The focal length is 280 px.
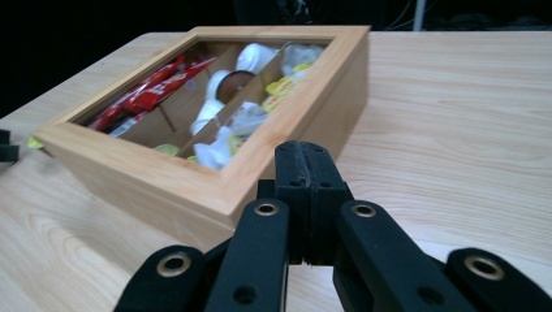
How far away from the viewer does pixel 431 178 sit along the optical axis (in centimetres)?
23.3

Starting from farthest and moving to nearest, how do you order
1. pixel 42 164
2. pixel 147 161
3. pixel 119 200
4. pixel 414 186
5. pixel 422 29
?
pixel 422 29
pixel 42 164
pixel 119 200
pixel 414 186
pixel 147 161

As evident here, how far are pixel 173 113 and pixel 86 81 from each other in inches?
16.00

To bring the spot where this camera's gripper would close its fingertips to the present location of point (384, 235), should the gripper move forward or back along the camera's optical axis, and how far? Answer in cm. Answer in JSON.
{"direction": "back", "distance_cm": 4.9}

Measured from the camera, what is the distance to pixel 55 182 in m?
0.337

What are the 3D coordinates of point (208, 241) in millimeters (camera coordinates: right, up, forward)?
(-45, -58, 192)

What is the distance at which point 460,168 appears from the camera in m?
0.234

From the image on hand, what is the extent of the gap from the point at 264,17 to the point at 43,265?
5.231 ft

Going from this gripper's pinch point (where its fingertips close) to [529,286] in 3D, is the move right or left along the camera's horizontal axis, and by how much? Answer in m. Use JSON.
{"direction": "right", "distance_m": 0.037}

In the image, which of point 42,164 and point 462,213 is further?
point 42,164

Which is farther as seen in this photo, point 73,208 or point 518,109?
point 73,208

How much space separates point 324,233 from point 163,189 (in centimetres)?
11.3

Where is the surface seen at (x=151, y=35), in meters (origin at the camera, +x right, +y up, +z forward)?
(-0.300, 0.292, 0.683)

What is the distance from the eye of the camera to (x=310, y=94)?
0.201 metres

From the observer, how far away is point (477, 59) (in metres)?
0.340

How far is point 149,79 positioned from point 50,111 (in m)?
0.318

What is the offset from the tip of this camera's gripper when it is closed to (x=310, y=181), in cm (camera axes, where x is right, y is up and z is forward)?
(0.2, -0.1, -2.8)

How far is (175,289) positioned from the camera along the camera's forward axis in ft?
0.168

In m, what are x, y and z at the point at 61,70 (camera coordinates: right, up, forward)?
(-0.786, 0.314, 1.033)

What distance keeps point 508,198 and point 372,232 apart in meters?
0.207

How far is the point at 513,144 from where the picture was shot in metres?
0.240

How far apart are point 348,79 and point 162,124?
0.176 meters

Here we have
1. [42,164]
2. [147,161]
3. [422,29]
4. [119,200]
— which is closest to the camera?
[147,161]

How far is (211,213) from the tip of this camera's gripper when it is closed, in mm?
61

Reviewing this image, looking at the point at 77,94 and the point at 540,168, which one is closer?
the point at 540,168

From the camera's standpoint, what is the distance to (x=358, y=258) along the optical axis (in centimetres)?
6.1

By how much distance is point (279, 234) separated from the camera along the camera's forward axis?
0.208ft
